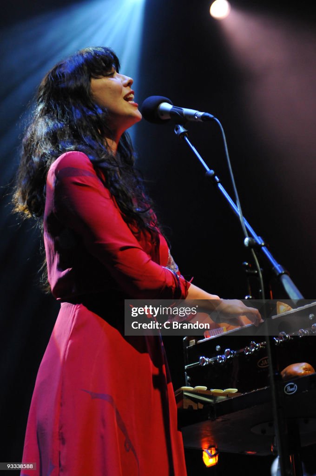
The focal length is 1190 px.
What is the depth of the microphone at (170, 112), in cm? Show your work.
Opposite edges: (142, 116), (213, 116)
Real size parallel to the image plane ≈ 20.2 cm
Apparent size = 213 − 142 = 71 px
Distance from the camera = focal length × real size ÷ apparent size = 1190 × 20.2 ÷ 71 = 338.6 cm
